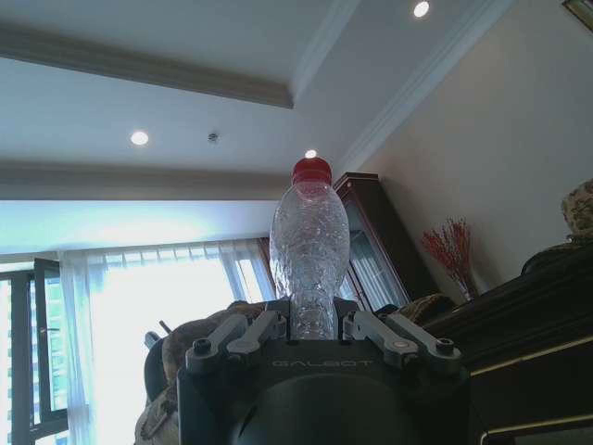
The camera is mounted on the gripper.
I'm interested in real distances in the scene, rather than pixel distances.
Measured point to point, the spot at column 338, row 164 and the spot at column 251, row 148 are 1.1 metres apart.
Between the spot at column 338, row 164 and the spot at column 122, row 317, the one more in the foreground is the spot at column 122, row 317.
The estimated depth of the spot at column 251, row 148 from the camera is 3.2 metres.
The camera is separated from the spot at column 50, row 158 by 2.6 metres.
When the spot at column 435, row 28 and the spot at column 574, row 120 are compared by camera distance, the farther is the spot at column 435, row 28.
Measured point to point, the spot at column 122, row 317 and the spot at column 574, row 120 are 3.8 metres apart.
